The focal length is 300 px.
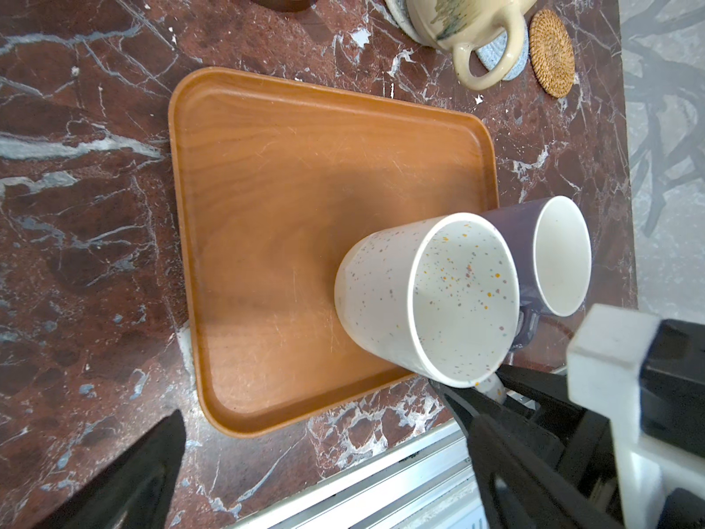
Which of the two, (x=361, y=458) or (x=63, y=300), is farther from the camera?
(x=361, y=458)

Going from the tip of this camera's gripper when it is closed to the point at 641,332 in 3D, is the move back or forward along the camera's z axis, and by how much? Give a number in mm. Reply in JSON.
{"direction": "forward", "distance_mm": 22}

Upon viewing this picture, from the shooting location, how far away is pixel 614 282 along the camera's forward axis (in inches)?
20.48

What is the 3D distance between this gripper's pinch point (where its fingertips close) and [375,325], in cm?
9.3

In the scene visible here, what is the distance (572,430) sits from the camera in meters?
0.177

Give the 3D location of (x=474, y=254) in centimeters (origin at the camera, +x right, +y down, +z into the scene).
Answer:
(8.0, -0.6, 20.6)

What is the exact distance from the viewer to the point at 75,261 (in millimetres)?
150

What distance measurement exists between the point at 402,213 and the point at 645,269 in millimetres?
618

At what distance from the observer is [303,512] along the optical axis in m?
0.220

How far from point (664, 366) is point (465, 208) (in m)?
0.234

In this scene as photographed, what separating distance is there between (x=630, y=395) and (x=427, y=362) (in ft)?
0.250

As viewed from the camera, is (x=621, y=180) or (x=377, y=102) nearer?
(x=377, y=102)

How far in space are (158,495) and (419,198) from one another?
265 mm

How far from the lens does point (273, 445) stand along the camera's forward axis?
20.8 cm

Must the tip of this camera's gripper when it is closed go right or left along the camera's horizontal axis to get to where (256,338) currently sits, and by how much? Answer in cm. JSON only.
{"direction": "left", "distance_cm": 5.7}

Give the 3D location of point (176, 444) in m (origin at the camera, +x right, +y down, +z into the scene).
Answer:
(-0.054, 0.051, 0.086)

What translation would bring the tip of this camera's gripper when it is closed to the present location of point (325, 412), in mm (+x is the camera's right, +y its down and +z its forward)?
(-13, 58, 138)

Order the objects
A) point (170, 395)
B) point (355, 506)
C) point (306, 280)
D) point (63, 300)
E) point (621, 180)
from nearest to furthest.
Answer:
point (63, 300) → point (170, 395) → point (306, 280) → point (355, 506) → point (621, 180)

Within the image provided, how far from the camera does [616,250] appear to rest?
52.9cm

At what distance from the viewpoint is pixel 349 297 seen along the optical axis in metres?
0.205

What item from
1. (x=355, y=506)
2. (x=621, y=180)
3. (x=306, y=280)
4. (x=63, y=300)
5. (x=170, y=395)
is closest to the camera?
(x=63, y=300)

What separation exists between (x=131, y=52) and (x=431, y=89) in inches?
10.04

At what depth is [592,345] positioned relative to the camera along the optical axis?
0.387 ft

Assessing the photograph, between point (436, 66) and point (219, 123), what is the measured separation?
0.231 metres

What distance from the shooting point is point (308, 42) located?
0.756ft

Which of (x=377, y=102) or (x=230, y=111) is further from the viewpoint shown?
(x=377, y=102)

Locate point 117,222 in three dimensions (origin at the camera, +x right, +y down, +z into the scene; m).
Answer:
(-0.137, -0.023, 0.160)
